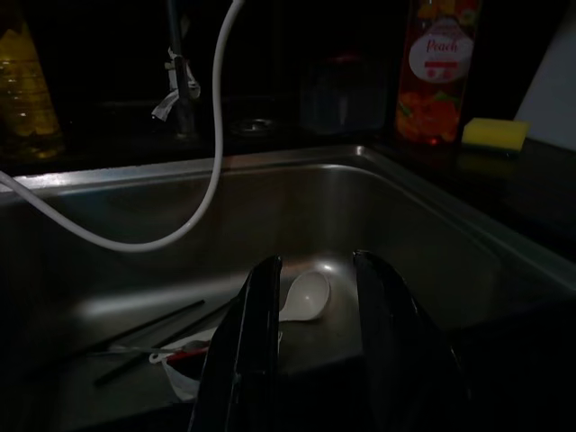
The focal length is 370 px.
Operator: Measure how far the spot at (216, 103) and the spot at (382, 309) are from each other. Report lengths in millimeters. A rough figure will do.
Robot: From the spot at (216, 103) to the spot at (382, 309) it is 435 mm.
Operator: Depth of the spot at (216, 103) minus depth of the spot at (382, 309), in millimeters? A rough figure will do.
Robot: The spot at (216, 103) sits deeper in the scene than the spot at (382, 309), by 389 mm.
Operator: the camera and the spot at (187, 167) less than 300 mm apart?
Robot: no
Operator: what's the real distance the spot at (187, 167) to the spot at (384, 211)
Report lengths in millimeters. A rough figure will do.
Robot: The spot at (187, 167) and the spot at (384, 211) are 273 mm apart.
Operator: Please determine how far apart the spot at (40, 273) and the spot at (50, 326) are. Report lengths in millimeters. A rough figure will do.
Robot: The spot at (40, 273) and the spot at (50, 326) are 73 mm apart.
